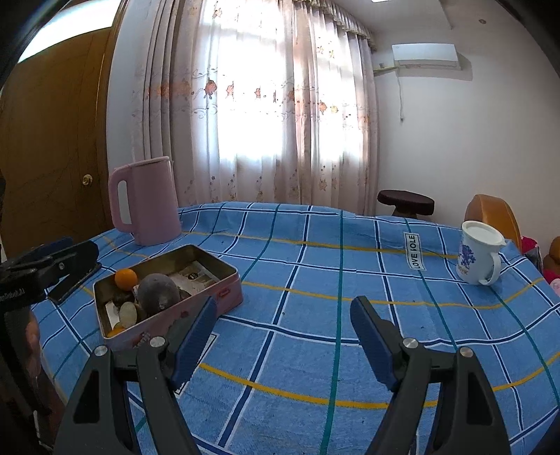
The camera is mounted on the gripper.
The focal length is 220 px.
* **the surface at (169, 203)–the surface at (402, 317) distance (mm):** 542
* **estimated 3D distance, the surface at (201, 163) to the surface at (282, 92) (mm):** 771
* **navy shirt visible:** N
